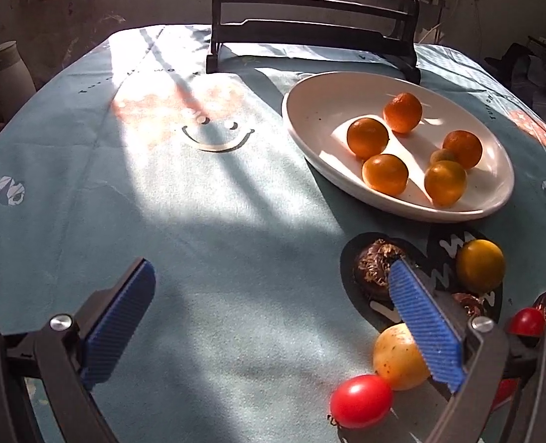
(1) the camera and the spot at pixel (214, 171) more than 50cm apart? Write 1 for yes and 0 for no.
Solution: 0
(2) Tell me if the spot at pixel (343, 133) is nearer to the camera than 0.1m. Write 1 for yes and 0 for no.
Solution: 0
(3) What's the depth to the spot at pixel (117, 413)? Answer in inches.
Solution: around 5.0in
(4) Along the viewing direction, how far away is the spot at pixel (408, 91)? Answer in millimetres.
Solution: around 358mm
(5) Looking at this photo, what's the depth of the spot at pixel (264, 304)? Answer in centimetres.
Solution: around 18.3cm
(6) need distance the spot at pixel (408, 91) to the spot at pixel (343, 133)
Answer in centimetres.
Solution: around 14.7cm
